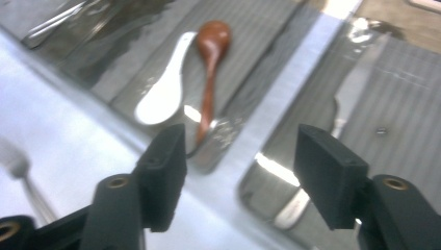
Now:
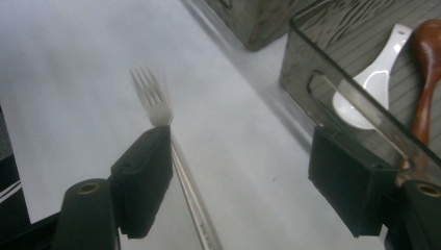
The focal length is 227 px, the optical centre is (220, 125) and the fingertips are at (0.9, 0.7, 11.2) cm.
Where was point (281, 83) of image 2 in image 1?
[111, 107]
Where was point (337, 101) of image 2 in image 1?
[140, 109]
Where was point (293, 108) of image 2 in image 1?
[123, 123]
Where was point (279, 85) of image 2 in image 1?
[110, 109]
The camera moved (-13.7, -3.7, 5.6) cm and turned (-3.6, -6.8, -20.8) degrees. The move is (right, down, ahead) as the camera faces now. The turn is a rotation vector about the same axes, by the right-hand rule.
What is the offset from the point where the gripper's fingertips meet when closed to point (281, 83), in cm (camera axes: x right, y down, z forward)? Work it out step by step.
In image 1: (111, 107)
Lens distortion: small
Without the rotation = (111, 107) rotated by (3.6, 6.8, 20.8) degrees = (156, 62)
Shift in x = 156 − 281 = -125 px
Pixels from centre = 156 − 220 = -64 px
Depth = (focal length × move right − pixels from centre × move ahead) ÷ shift = (227 × (-13.7) − (-64) × 5.6) ÷ (-125) = (-3109.9 − (-358.4)) ÷ (-125) = -2751.5 ÷ (-125) = 22.0 cm
Right of the camera = (x − centre x) × depth ÷ focal length = (281 − 220) × 22.0 ÷ 227 = 5.9 cm
Down from the camera = (y − centre y) × depth ÷ focal length = (83 − 125) × 22.0 ÷ 227 = -4.1 cm
Offset = (right, down, depth) − fingertips = (5.9, -4.1, 22.0) − (0.9, 0.7, 11.2) = (5.0, -4.8, 10.8) cm
Would closing now pinch that exact spot? no
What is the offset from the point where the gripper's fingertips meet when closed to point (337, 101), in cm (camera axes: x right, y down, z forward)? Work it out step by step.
In image 1: (140, 109)
Lens distortion: small
Without the rotation = (140, 109) rotated by (3.6, 6.8, 20.8) degrees = (181, 74)
Shift in x = 181 − 337 = -156 px
Pixels from centre = 181 − 220 = -39 px
Depth = (focal length × move right − pixels from centre × move ahead) ÷ shift = (227 × (-13.7) − (-39) × 5.6) ÷ (-156) = (-3109.9 − (-218.4)) ÷ (-156) = -2891.5 ÷ (-156) = 18.5 cm
Right of the camera = (x − centre x) × depth ÷ focal length = (337 − 220) × 18.5 ÷ 227 = 9.5 cm
Down from the camera = (y − centre y) × depth ÷ focal length = (101 − 125) × 18.5 ÷ 227 = -2.0 cm
Offset = (right, down, depth) − fingertips = (9.5, -2.0, 18.5) − (0.9, 0.7, 11.2) = (8.6, -2.7, 7.3) cm
Would closing now pinch that exact spot? no
